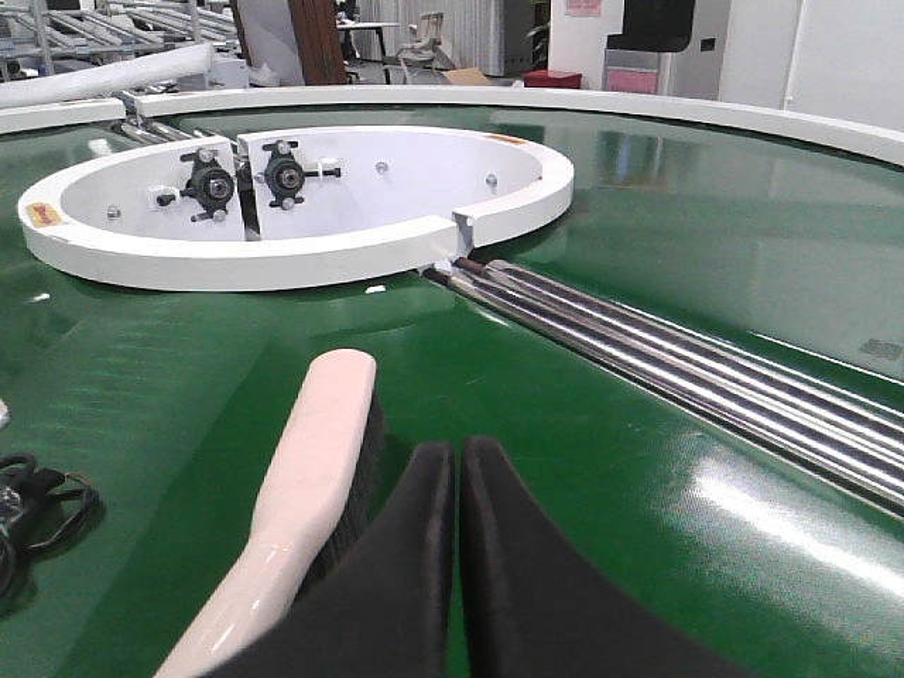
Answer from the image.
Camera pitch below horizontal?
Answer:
27 deg
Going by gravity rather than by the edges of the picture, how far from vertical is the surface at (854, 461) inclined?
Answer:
89 deg
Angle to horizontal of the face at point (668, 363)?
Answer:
0 deg
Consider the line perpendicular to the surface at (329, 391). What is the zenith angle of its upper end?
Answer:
4 deg
